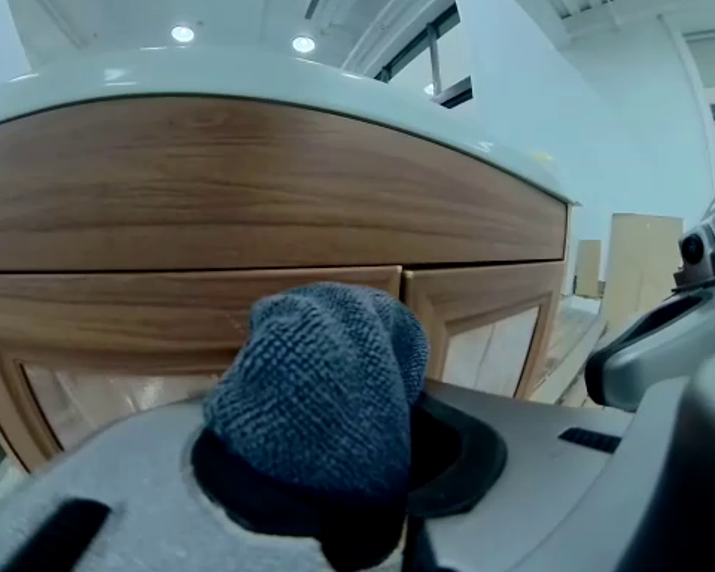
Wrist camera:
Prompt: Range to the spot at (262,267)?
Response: 9.0 cm

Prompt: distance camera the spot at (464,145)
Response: 12.0 cm

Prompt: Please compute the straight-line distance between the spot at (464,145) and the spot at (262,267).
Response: 13.9 cm

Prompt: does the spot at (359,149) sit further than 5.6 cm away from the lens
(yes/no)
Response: yes

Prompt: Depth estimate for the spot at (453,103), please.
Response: 263.1 cm

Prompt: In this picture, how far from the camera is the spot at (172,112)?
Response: 5.6 cm

